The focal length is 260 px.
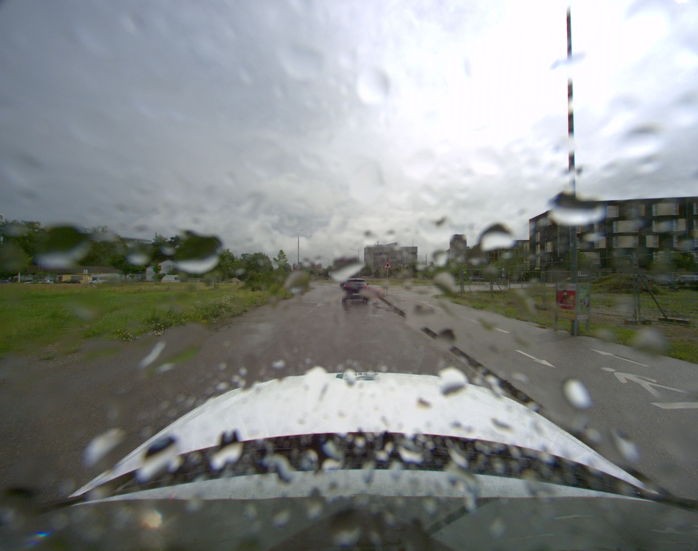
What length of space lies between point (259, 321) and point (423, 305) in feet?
25.6

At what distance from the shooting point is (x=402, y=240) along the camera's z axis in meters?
20.9

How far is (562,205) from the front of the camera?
5438 centimetres

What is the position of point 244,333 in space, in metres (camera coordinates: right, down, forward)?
(-3.13, 1.68, 7.50)

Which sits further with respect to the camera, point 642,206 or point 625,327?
point 642,206

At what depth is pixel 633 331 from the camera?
6.32 metres

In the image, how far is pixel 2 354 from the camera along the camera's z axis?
522cm

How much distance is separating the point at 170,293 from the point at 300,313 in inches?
704

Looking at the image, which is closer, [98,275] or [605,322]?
[605,322]

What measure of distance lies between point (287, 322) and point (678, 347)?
942 centimetres

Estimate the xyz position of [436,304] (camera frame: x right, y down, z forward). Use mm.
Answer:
(4223, 1569, 13437)

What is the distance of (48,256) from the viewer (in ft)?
262

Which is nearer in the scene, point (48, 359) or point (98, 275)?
point (48, 359)

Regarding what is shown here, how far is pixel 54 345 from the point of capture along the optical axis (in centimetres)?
614

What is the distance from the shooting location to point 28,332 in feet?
22.2

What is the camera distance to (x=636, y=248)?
50.3m

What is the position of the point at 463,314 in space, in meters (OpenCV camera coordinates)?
(4.19, 1.54, 10.04)

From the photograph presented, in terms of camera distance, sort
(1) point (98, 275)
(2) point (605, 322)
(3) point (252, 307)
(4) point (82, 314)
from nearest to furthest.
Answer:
1. (2) point (605, 322)
2. (4) point (82, 314)
3. (3) point (252, 307)
4. (1) point (98, 275)

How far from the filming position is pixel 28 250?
249 feet

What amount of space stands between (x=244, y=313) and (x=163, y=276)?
280 feet

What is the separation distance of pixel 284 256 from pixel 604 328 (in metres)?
34.9

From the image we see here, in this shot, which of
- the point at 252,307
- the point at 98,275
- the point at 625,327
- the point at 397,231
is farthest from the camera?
the point at 98,275

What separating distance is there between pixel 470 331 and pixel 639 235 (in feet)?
224
